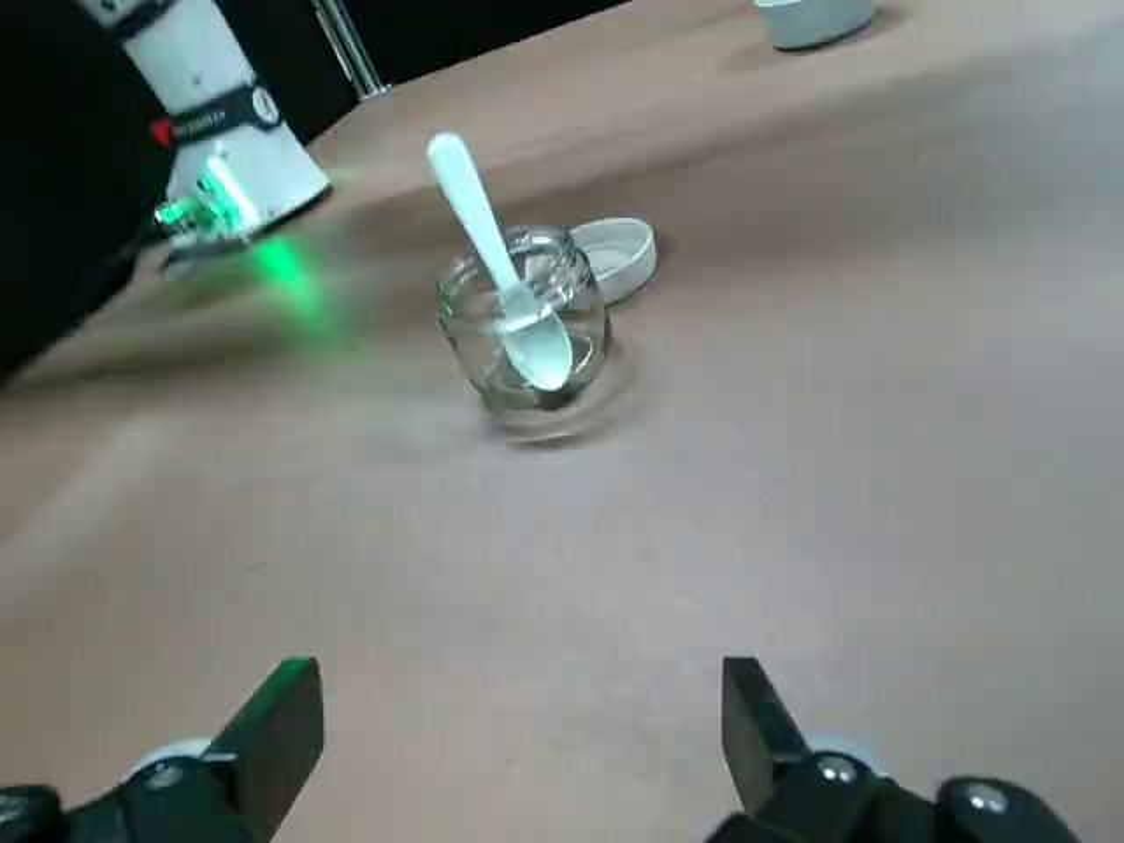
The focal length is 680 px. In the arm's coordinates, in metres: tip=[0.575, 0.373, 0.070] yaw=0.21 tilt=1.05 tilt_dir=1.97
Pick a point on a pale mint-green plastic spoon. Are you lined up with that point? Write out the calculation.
Pale mint-green plastic spoon: at (496, 262)
Where the gripper would land if it went straight down: (610, 790)
Gap right in the image ≈ -0.026 m
Gap up in the image ≈ 0.220 m
Image right, in the arm's axes = (cos(yaw), sin(yaw)) = (cos(0.21), sin(0.21)) = (0.978, 0.208)
Image up, in the arm's axes = (-sin(yaw), cos(yaw)) = (-0.208, 0.978)
Move = gap right × image right + gap up × image up = -0.026 × (0.978, 0.208) + 0.220 × (-0.208, 0.978) = (-0.071, 0.210) m
Goal = tip + move = (0.575, 0.373) + (-0.071, 0.210) = (0.504, 0.583) m
Length of the move = √((-0.071)² + 0.210²) = 0.222 m
Lined up (within 0.02 m)? 0.222 ≥ 0.02, so no
